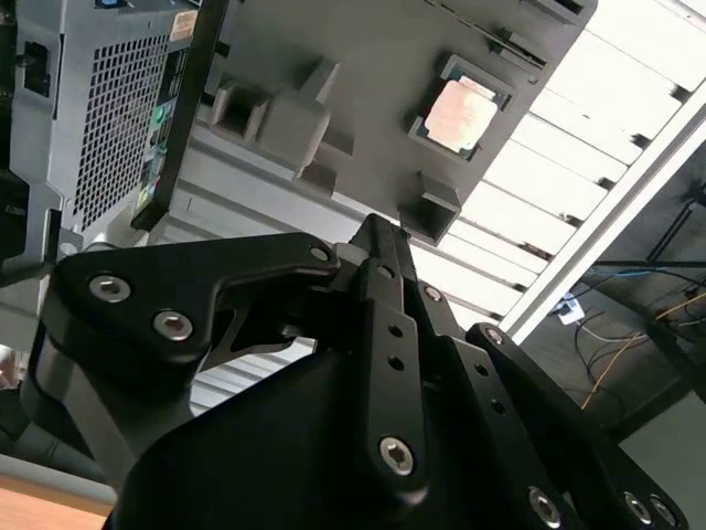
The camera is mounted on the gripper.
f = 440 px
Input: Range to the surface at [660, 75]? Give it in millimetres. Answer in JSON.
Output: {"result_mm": 319}
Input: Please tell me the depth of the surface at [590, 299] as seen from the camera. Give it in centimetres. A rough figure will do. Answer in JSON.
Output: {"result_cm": 138}
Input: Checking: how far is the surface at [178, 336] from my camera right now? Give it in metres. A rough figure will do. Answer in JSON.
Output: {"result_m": 0.07}
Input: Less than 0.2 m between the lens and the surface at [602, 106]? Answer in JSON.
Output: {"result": false}
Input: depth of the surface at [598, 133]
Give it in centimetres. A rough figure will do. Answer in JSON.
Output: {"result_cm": 34}
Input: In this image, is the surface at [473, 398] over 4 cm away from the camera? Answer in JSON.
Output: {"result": true}
